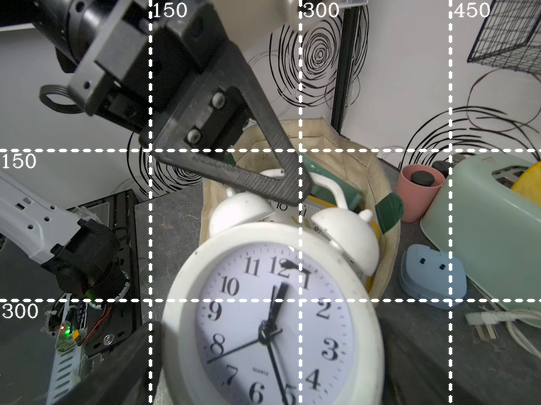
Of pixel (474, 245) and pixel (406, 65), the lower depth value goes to pixel (474, 245).
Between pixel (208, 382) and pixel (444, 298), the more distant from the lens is pixel (444, 298).
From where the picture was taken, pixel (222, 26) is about 4.1 inches away.
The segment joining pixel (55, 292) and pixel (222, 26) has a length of 22.4 inches.
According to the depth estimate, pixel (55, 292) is 17.1 inches from the camera.
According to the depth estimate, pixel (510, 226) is 13.1 inches from the camera.
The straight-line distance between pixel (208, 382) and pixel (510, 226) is 17.4 inches.
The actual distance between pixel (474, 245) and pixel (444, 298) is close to 3.9 inches.
